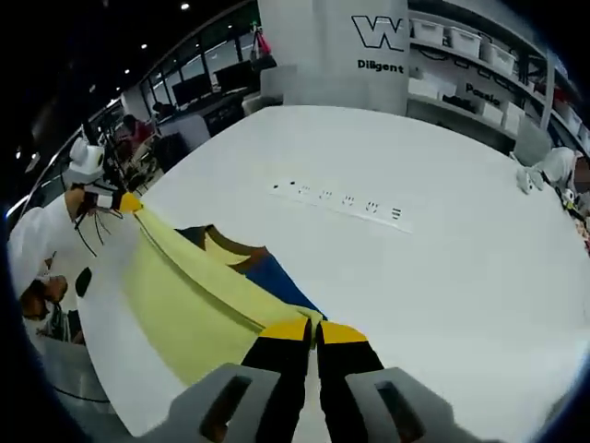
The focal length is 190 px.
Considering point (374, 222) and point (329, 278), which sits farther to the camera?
point (374, 222)

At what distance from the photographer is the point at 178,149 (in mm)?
1849

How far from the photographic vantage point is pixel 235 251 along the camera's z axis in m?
0.277

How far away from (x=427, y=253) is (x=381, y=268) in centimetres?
7.7

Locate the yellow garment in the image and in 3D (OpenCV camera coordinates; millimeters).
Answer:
(175, 301), at (-145, 79, 171)

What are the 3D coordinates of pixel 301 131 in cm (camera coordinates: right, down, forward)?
(-1.1, -30.6, 54.8)

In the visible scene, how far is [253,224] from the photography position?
0.312m

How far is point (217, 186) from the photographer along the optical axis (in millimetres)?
405

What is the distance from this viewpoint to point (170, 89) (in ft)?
9.578

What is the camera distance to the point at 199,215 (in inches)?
13.70

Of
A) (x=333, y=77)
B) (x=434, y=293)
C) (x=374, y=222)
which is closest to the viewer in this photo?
(x=434, y=293)

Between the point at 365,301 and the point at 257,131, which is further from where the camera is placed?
the point at 257,131

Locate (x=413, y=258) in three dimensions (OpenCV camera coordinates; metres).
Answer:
(0.148, 0.039, 0.236)

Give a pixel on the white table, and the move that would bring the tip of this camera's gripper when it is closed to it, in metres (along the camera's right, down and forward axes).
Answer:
(442, 258), offset (0.186, -0.014, 0.099)

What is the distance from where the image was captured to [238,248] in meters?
0.279

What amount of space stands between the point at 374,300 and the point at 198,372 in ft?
0.704

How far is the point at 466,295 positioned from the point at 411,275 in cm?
9.2

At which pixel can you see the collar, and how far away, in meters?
(229, 248), 0.282 meters

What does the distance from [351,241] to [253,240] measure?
147mm

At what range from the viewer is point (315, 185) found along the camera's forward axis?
0.359 m
